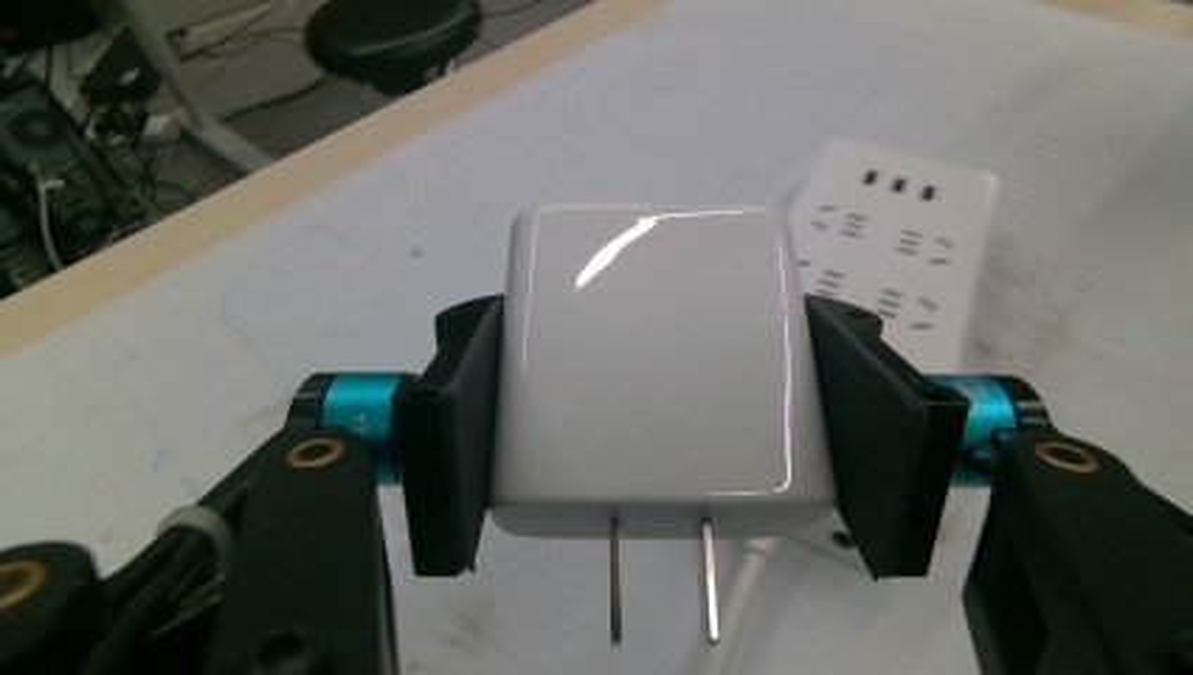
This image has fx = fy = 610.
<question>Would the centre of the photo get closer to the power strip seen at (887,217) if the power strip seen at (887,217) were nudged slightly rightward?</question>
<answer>No.</answer>
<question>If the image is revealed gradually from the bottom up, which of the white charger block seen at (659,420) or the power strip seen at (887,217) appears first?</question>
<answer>The white charger block.</answer>
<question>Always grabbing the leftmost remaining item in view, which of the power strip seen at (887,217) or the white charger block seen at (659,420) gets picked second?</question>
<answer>The power strip.</answer>
